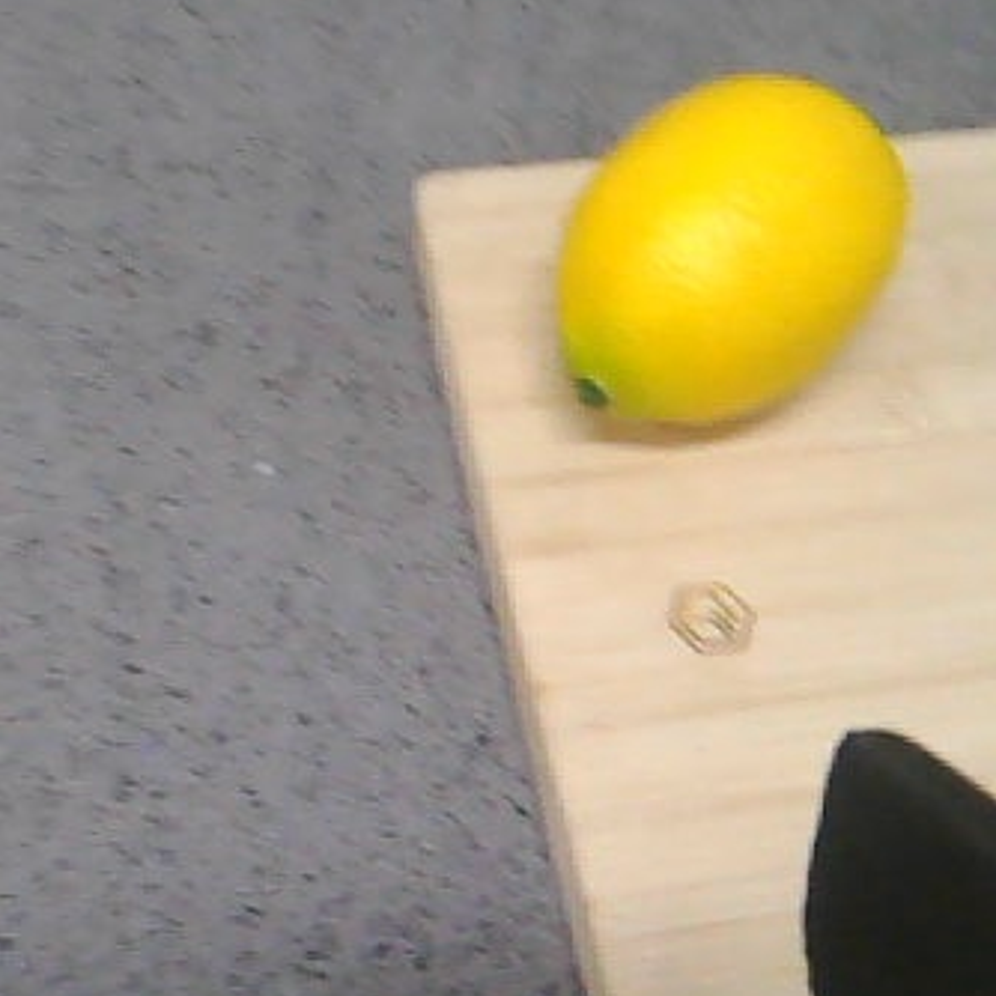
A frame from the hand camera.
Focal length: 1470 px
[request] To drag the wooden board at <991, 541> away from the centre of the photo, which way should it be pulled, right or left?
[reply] right
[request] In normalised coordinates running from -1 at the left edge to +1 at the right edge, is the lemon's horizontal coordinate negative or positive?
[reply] positive
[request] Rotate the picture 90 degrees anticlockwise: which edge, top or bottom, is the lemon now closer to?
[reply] top
